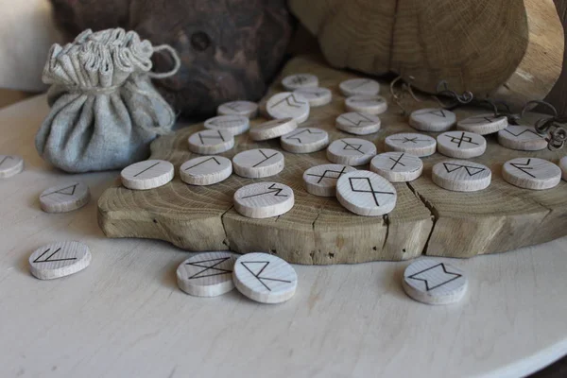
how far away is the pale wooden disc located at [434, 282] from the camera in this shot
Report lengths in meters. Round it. 0.43 m
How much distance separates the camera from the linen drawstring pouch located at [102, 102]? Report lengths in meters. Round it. 0.53 m
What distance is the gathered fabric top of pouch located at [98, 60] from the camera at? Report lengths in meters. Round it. 0.51 m
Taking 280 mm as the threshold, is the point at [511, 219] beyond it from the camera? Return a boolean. true
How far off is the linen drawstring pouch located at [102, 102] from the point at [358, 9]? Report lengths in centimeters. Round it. 20 cm
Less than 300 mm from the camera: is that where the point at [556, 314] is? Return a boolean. false
